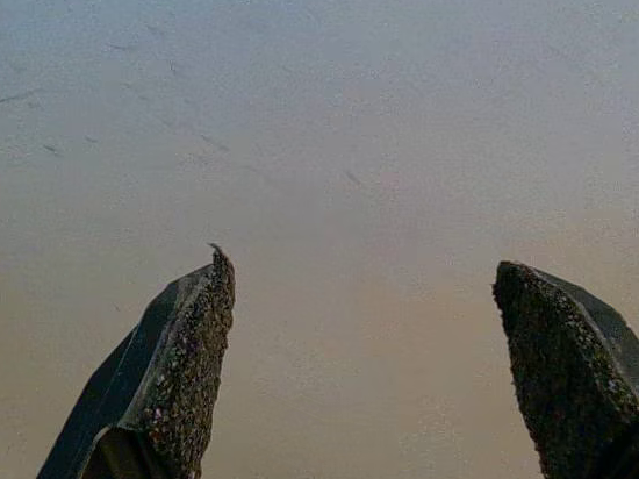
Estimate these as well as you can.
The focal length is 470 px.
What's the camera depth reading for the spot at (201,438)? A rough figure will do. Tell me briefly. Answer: 9 cm.
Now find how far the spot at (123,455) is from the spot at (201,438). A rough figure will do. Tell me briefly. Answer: ~2 cm
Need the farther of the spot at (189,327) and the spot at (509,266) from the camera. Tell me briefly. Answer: The spot at (509,266).
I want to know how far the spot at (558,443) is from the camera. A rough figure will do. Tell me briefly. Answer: Maybe 8 cm.
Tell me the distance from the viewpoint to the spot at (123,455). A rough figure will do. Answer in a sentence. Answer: It's roughly 7 cm from the lens.
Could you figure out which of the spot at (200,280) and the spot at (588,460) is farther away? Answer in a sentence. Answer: That would be the spot at (200,280).
